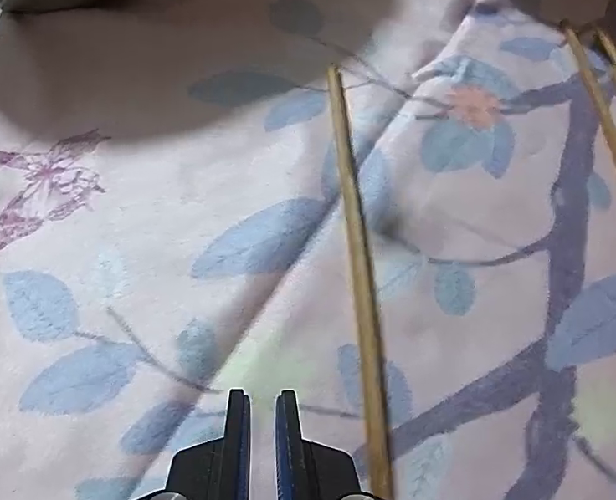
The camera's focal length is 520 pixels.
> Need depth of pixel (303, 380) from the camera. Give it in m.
0.162 meters
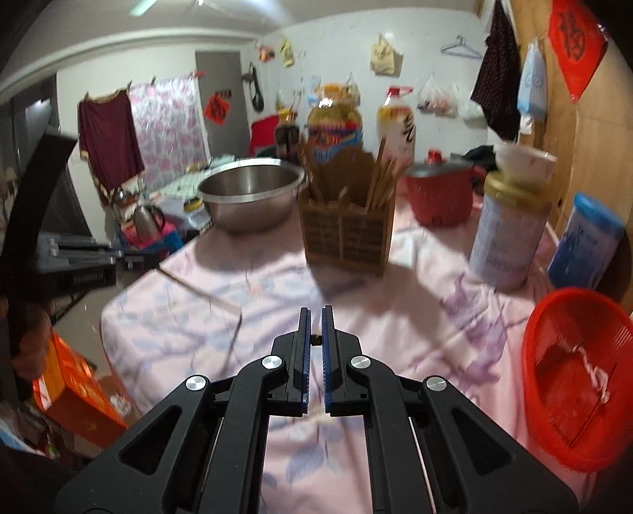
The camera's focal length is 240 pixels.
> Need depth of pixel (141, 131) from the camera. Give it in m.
1.716 meters
